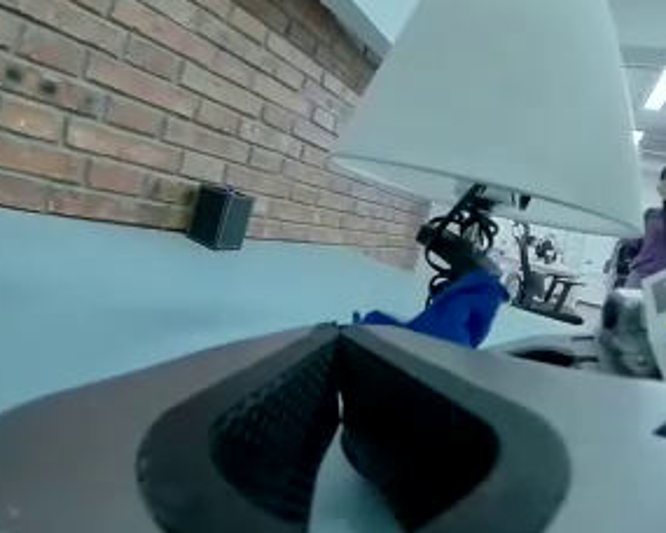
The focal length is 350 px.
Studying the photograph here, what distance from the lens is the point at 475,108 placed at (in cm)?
15.2

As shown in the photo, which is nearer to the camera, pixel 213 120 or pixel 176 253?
pixel 176 253

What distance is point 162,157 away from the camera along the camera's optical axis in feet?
2.17

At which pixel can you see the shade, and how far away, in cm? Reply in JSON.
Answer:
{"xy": [505, 87], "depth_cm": 14.8}

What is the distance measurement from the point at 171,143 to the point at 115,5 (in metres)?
0.30

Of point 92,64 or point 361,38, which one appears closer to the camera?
point 92,64

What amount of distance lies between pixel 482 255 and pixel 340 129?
38.20 inches

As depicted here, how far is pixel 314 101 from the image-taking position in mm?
952

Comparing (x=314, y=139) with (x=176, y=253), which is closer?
(x=176, y=253)

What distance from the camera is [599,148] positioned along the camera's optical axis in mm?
145

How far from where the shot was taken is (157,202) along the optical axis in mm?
695

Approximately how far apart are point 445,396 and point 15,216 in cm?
65.8

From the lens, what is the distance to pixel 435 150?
15.4cm

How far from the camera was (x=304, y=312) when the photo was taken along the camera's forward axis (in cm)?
55.4

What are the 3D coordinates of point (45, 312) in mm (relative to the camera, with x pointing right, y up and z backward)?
(-268, -60, -294)

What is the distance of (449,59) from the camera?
0.525 feet

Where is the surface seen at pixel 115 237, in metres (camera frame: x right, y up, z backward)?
(-0.379, 0.033, -0.572)

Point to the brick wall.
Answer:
(12, 52)

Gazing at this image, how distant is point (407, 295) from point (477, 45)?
0.71 meters
